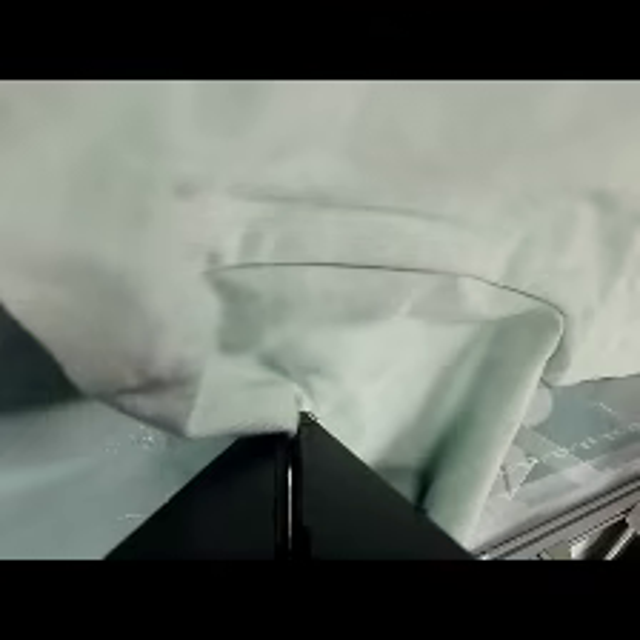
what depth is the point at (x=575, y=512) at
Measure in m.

Around 0.485 m

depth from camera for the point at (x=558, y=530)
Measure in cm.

Around 48.0 cm

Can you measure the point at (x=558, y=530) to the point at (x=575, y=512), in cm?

Around 1.8 cm

